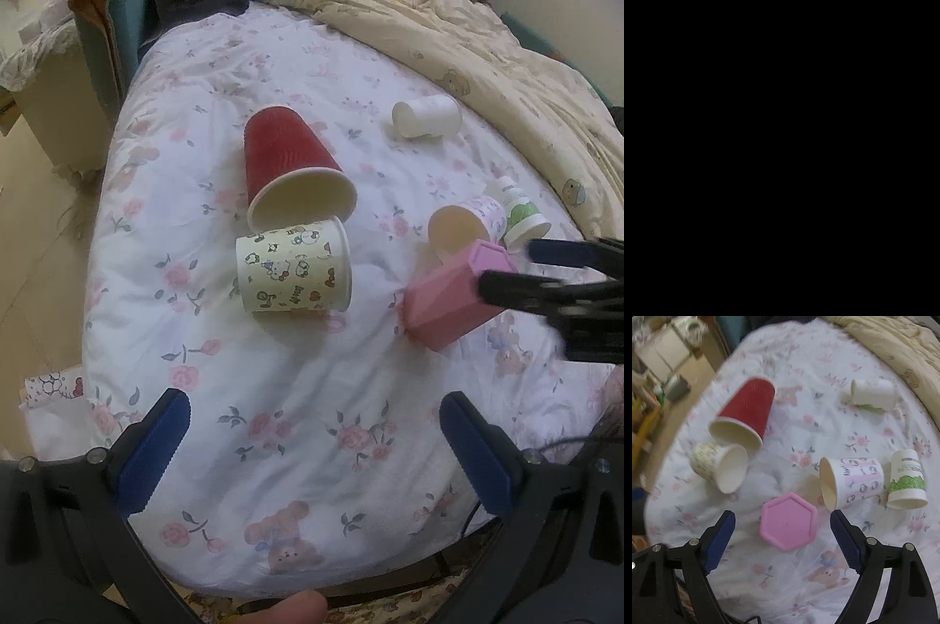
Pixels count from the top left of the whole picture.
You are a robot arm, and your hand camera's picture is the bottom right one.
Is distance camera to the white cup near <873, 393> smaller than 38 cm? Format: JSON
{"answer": true}
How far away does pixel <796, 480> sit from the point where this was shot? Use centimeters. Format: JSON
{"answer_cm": 21.5}
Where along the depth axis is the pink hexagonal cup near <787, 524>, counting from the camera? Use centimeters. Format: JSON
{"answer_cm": 11.5}
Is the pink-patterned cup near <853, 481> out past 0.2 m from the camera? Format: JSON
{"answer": false}
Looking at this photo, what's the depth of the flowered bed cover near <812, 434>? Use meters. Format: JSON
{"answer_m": 0.234}
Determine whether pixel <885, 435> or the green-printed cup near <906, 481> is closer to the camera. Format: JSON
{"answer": "green-printed cup near <906, 481>"}
